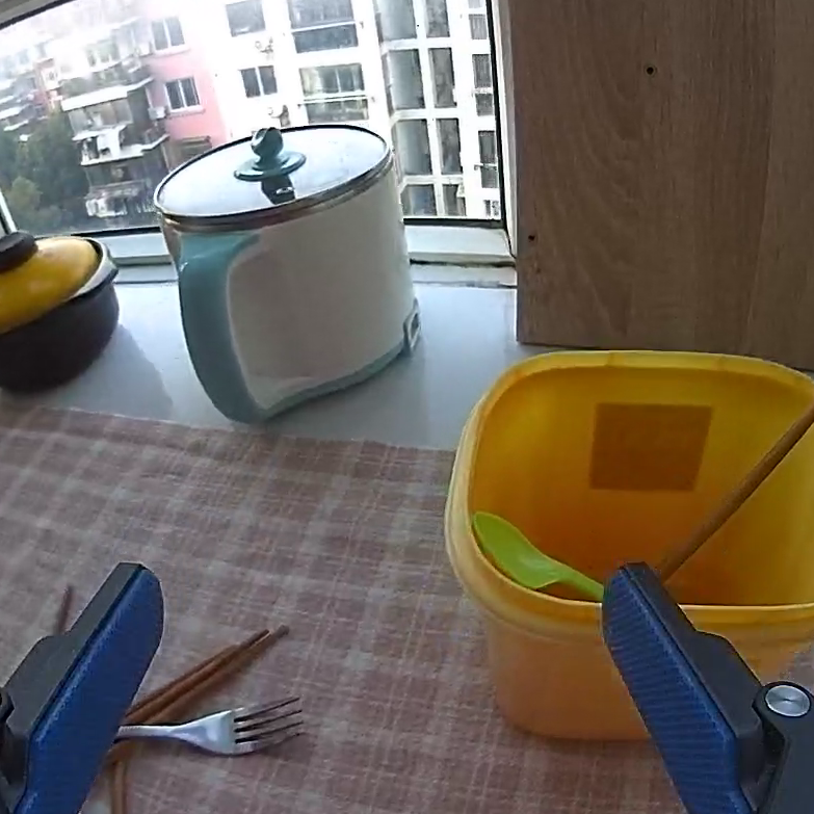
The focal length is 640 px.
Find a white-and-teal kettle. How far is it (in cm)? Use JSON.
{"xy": [282, 228], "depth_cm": 36.4}
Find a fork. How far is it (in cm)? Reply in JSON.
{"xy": [265, 725], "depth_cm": 27.8}
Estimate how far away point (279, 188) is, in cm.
37.9
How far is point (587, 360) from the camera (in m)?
0.237
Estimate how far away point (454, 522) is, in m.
0.192
